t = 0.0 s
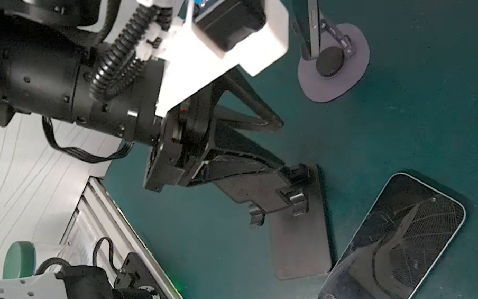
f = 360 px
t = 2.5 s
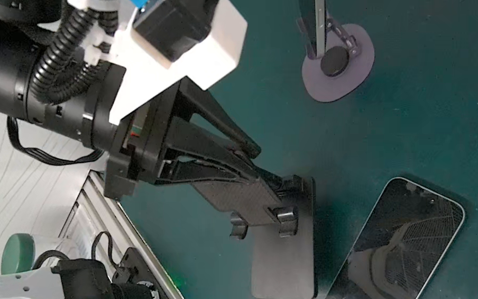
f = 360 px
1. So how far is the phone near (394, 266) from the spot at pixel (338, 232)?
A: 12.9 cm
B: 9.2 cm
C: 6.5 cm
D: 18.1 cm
C
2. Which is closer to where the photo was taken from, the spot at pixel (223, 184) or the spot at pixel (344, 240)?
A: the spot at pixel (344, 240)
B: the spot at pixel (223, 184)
B
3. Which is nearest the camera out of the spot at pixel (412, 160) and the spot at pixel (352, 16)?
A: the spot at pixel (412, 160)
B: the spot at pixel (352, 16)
A
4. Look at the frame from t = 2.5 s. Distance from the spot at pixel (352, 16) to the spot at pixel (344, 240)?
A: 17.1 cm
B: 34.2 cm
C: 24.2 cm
C
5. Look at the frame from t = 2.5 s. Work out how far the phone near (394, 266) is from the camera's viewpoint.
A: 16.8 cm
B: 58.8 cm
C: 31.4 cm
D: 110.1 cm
C
